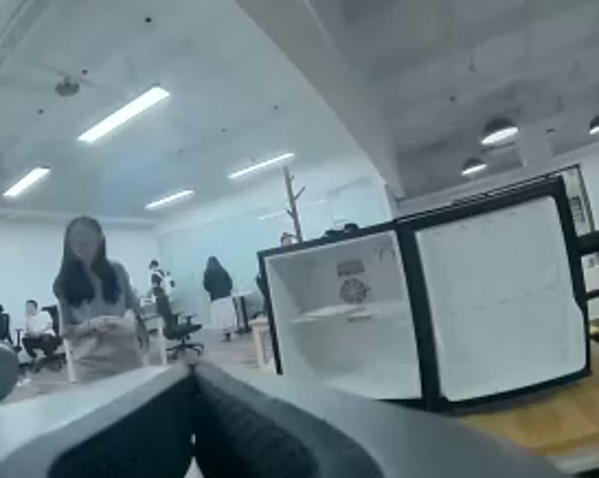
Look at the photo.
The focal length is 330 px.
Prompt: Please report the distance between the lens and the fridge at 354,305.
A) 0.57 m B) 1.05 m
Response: B

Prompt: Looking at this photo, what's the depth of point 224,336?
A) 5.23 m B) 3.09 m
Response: A

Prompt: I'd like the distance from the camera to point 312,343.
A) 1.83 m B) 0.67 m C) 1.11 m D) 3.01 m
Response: C

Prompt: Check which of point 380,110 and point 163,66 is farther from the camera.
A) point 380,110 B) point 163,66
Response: A

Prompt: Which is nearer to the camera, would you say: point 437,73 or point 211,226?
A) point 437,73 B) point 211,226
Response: A

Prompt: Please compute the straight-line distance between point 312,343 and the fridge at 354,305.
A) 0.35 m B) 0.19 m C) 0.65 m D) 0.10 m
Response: B

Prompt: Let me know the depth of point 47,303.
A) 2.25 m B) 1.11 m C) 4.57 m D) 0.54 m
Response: C

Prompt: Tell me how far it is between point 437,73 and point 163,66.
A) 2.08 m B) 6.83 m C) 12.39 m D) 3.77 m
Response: D

